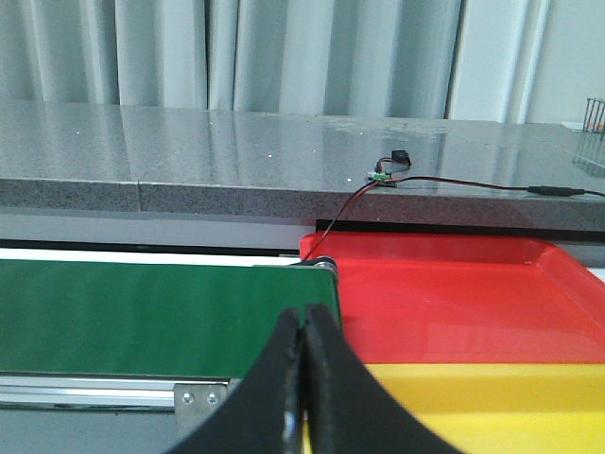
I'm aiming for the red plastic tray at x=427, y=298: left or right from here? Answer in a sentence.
The red plastic tray at x=427, y=298 lies to the gripper's right.
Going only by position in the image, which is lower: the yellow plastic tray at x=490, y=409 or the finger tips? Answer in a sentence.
The yellow plastic tray at x=490, y=409 is lower in the image.
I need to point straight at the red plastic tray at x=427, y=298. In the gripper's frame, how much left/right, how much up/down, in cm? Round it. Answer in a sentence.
Aligning the claw with the red plastic tray at x=427, y=298 in the gripper frame takes 14 cm right and 20 cm down.
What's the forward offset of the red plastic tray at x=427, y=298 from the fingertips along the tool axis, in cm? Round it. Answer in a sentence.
Counting only the direction the gripper points, the red plastic tray at x=427, y=298 is ahead of the jaw tips by 36 cm.
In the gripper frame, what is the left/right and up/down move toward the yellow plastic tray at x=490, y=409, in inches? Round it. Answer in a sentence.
To line the gripper up with the yellow plastic tray at x=490, y=409 in its own frame, it should move 6 in right and 8 in down.
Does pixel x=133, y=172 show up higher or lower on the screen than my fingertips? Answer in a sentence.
In the image, pixel x=133, y=172 appears higher than the fingertips.
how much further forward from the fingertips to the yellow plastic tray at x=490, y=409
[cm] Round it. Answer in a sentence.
The fingertips would draw level with the yellow plastic tray at x=490, y=409 after a forward move of 19 cm.
